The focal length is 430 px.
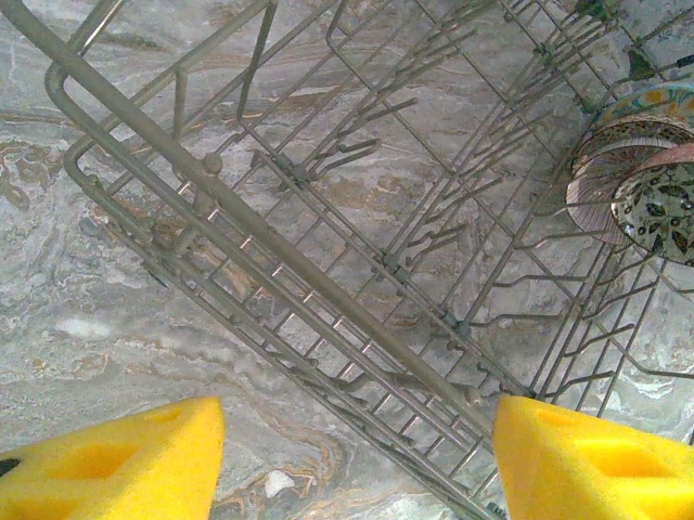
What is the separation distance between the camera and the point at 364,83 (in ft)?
1.33

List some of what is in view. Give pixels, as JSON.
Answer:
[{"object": "dish rack", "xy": [271, 255]}]

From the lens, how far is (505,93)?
1.545 feet

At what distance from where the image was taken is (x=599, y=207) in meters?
0.42

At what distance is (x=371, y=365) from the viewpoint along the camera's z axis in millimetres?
147

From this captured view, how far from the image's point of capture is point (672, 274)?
1.737ft

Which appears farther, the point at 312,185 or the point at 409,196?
the point at 409,196

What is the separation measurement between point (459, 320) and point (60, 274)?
32.7cm

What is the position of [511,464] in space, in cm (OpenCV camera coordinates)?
(3.1, 4.0, 8.3)

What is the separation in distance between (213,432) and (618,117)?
47.1 centimetres

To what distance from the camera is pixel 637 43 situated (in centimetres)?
44.3

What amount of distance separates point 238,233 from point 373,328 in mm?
254

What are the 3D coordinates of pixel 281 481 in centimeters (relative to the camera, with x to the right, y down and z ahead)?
(-5.4, 16.8, 32.1)

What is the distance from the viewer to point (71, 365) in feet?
0.93

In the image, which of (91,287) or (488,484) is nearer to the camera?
(91,287)

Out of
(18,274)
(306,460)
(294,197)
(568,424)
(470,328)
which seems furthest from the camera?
(470,328)

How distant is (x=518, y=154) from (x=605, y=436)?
44.4 cm

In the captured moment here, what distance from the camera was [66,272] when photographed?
0.29 m
